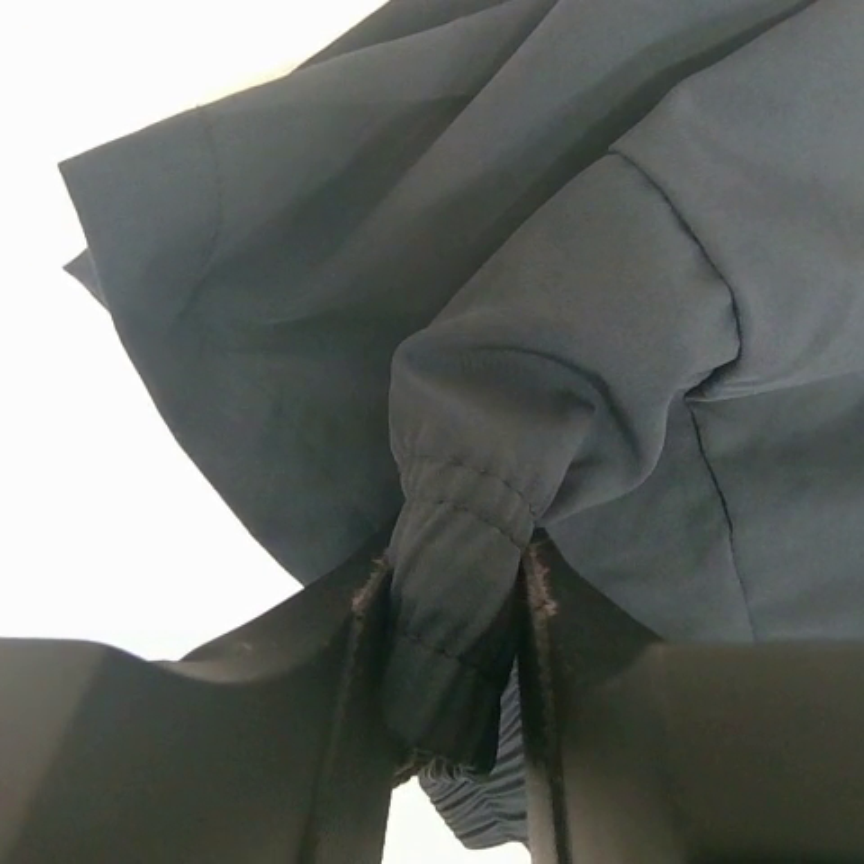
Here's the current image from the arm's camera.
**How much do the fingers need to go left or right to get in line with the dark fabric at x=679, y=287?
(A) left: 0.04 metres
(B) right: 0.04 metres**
B

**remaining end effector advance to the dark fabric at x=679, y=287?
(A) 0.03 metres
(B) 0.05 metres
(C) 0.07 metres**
A

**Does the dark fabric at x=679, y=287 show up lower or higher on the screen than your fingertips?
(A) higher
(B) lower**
A

